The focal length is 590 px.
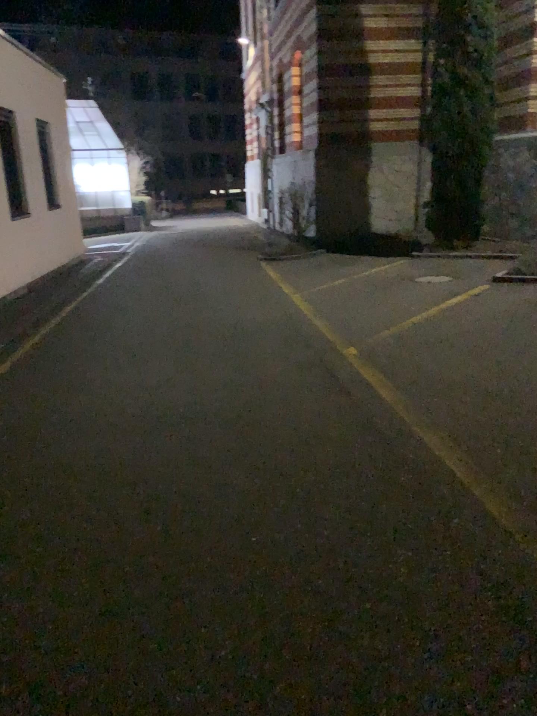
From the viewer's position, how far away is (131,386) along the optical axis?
4664 millimetres

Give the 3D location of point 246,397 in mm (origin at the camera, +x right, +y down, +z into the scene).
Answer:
(-153, 340, 4293)

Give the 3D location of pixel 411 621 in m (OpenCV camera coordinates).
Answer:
(0.50, 0.94, 2.07)

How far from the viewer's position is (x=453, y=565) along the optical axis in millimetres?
2334

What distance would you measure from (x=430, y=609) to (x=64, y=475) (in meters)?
2.08

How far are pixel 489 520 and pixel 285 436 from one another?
1371 mm

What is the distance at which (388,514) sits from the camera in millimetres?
2711

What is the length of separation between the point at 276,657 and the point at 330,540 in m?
0.68

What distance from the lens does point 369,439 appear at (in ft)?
11.5

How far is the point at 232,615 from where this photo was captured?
2158 mm

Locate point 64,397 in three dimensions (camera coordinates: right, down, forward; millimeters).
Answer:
(-1544, 358, 4512)

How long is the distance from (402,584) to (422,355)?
2879 millimetres

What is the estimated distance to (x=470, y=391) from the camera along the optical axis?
409cm

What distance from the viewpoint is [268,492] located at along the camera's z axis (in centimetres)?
299

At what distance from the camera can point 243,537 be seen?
8.63 feet

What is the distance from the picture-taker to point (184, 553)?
8.31 ft

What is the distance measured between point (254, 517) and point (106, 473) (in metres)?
0.99
